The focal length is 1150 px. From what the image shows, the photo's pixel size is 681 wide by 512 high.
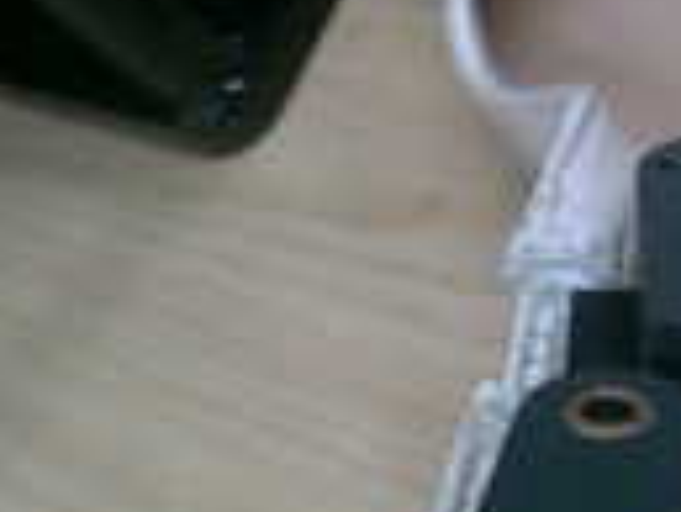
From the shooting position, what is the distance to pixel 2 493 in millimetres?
237

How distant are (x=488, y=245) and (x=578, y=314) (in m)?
0.113

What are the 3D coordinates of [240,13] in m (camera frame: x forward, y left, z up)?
(0.240, 0.019, 0.049)

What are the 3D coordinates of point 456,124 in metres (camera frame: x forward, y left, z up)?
(0.218, -0.022, 0.025)

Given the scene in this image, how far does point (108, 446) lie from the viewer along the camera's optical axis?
0.229 metres

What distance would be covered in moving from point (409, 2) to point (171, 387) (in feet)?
0.287

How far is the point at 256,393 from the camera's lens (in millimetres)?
217

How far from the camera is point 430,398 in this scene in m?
0.199

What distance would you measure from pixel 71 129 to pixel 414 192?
0.088 meters

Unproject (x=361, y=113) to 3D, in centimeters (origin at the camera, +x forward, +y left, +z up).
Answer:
(23.1, -0.5, 2.8)

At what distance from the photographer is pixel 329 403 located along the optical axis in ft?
0.686

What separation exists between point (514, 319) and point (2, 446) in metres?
0.104

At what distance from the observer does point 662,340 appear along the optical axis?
79 millimetres

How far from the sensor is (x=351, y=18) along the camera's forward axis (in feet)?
0.796

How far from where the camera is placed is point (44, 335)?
9.77 inches

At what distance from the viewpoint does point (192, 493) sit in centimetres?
21.6
